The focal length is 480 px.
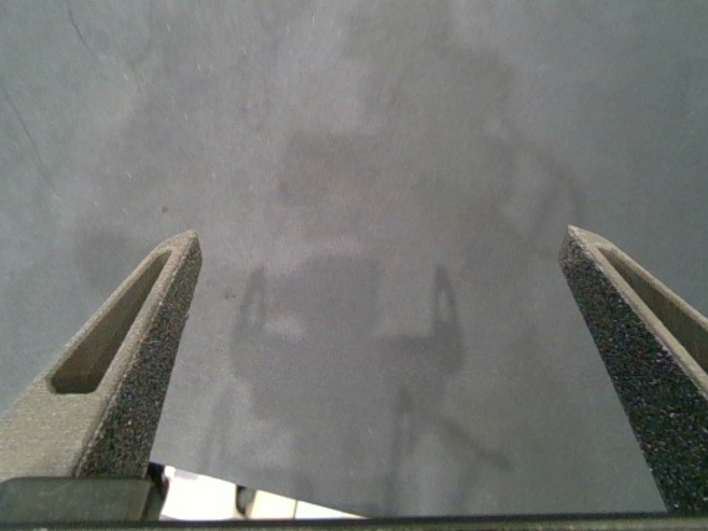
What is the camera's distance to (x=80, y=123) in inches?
10.22

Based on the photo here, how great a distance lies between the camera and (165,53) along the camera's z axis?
0.856 ft

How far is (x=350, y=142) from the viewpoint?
10.58 inches

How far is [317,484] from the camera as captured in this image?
27.6 cm

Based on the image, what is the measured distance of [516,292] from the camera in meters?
0.279

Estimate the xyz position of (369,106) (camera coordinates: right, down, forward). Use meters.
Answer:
(0.008, -0.089, 0.269)

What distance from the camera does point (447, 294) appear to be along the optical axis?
10.87 inches

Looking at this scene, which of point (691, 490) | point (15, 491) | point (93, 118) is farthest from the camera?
point (93, 118)

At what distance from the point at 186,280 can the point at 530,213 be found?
0.720 feet

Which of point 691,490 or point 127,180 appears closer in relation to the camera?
point 691,490

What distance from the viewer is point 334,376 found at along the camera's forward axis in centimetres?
27.4

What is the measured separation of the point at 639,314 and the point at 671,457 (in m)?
0.026

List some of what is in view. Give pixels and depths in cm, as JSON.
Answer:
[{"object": "dark mat", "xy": [351, 133], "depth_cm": 26.9}]

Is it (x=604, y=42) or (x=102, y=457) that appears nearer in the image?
(x=102, y=457)

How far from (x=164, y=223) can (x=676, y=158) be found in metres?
0.296

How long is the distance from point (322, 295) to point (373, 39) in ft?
0.481

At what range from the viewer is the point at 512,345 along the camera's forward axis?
0.280 metres

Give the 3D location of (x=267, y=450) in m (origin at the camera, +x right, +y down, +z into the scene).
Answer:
(-0.050, 0.107, 0.274)
